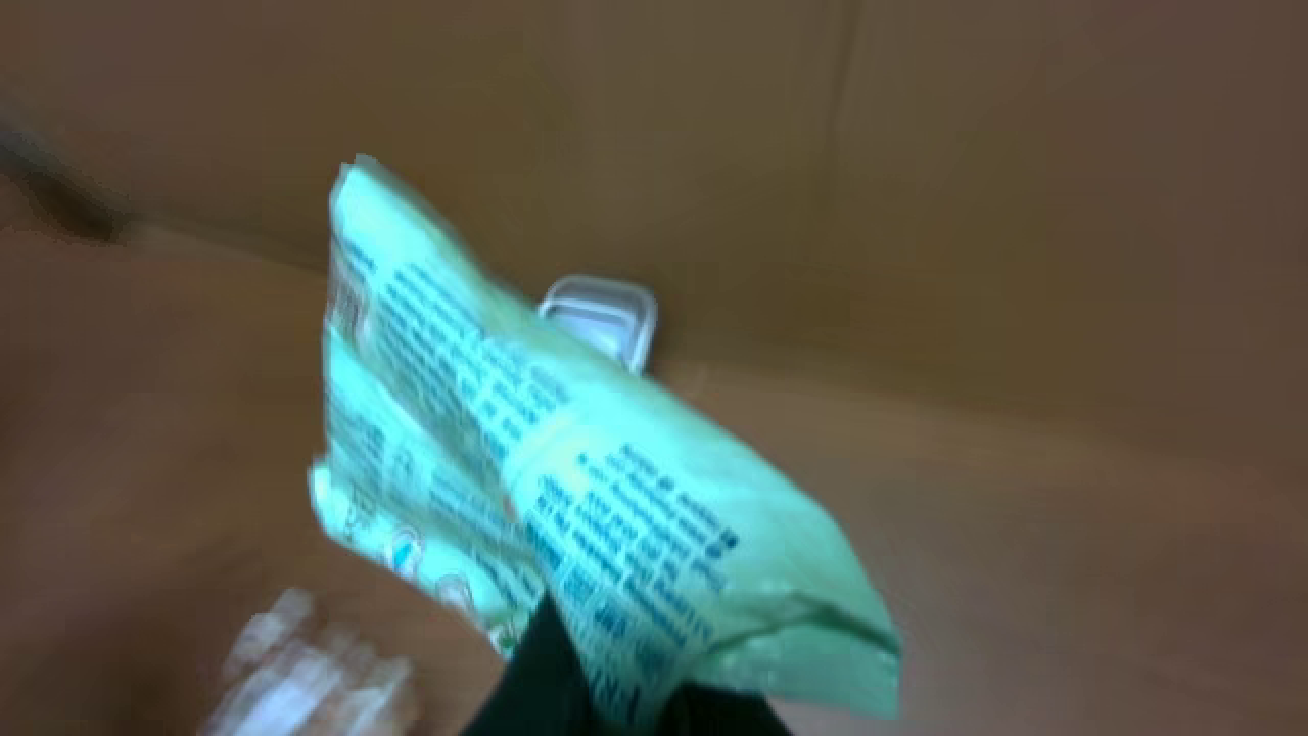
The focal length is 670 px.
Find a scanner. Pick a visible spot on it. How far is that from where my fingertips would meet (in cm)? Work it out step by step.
Where the fingertips would meet: at (646, 608), depth ≈ 9.5 cm
Scanner: at (597, 315), depth ≈ 48.3 cm
Forward = object depth - fingertip depth = 48.3 - 9.5 = 38.8 cm
Right of the fingertips ≈ -3.6 cm
Down from the fingertips ≈ -7.1 cm
Total distance = sqrt(forward^2 + right^2 + down^2) = sqrt(38.8^2 + (-3.6)^2 + (-7.1)^2) = 39.6 cm
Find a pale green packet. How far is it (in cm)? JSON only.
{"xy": [616, 501], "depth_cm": 7.5}
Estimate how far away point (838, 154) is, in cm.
38.7
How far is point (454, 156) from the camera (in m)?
0.49
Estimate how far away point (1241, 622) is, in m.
0.41
